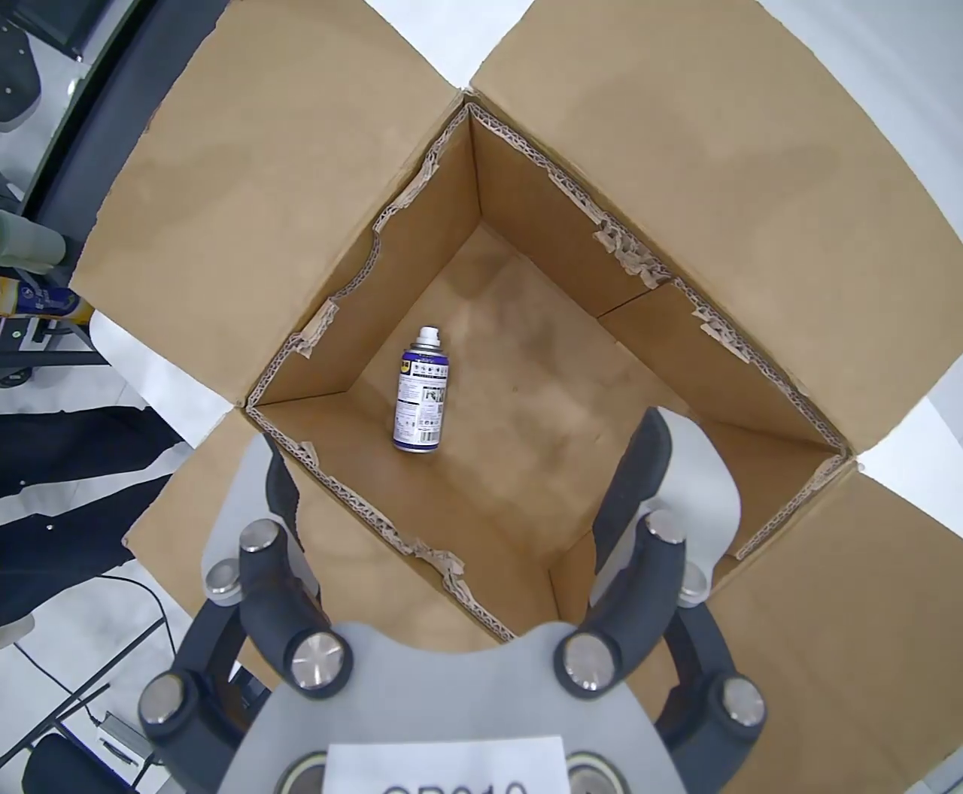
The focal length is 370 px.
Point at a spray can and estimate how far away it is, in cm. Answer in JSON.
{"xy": [418, 391], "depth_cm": 32.8}
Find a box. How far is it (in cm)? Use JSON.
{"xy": [422, 269], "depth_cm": 31.8}
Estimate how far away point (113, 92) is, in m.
0.570
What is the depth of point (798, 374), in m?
0.192
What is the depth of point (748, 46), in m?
0.166
